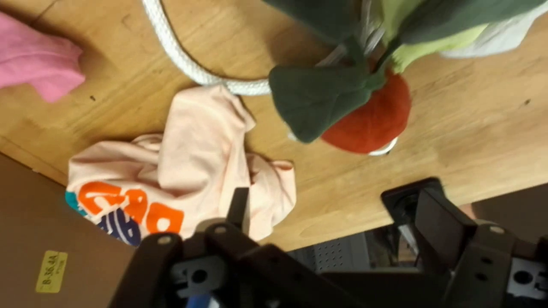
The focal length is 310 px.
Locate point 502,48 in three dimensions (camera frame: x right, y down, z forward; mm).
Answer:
(193, -91, 266)

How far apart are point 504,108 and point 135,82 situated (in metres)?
0.38

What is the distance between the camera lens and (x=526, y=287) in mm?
113

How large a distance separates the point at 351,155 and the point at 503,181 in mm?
204

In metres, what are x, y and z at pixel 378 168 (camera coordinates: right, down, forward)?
(0.131, 0.016, 0.397)

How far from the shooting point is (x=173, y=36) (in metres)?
0.28

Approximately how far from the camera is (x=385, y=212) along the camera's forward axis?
0.46 metres

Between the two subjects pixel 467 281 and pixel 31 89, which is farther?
pixel 31 89

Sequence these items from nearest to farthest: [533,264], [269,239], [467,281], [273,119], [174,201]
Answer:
[467,281], [533,264], [174,201], [273,119], [269,239]

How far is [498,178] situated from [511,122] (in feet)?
0.31

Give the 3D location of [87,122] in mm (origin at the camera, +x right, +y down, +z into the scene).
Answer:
(-213, -38, 357)

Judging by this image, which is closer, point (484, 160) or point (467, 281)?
point (467, 281)

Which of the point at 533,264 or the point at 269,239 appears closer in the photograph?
the point at 533,264

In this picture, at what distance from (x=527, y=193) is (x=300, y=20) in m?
0.83

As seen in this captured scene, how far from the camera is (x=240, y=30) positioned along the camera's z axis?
0.905ft

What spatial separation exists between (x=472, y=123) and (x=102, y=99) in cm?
39.8

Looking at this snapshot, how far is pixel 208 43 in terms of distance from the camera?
11.25 inches

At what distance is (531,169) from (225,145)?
1.211 ft

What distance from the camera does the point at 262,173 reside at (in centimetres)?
36.0

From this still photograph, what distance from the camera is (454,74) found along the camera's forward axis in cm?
29.9

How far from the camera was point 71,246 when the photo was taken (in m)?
0.41

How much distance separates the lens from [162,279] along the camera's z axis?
90mm

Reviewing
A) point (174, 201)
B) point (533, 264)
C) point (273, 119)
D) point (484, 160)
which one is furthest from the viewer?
point (484, 160)
